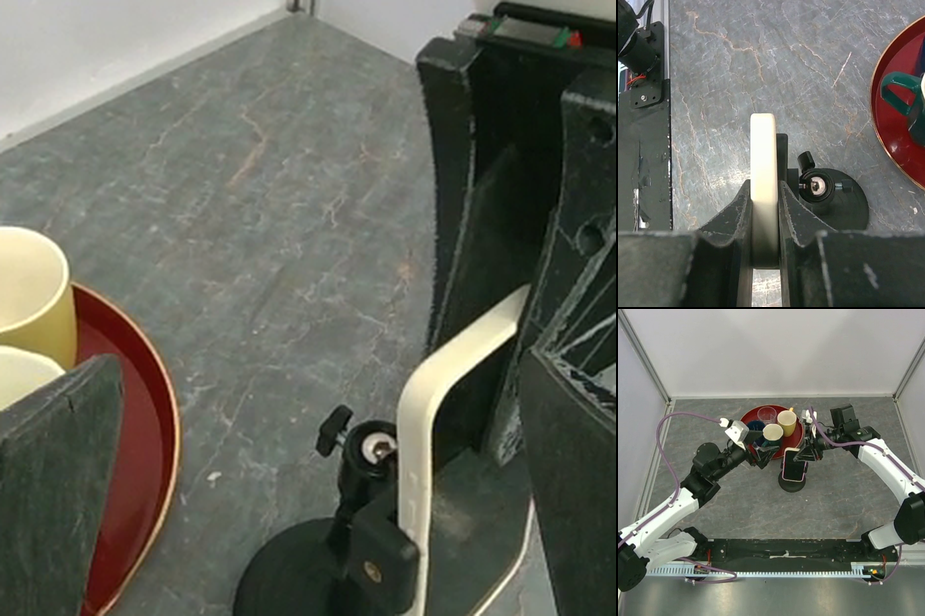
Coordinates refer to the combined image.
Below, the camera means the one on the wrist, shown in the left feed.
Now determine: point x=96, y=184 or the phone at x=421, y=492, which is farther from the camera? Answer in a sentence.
Point x=96, y=184 sits farther back.
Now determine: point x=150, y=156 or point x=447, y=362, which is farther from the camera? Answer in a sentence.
Point x=150, y=156 sits farther back.
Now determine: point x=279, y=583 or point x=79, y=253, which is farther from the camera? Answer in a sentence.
Point x=79, y=253 sits farther back.
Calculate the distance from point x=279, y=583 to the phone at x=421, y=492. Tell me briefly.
21.2cm or so.
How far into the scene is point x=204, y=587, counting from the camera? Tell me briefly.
42.7cm from the camera.
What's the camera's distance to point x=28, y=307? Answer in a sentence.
Point x=28, y=307 sits about 44.4cm away.
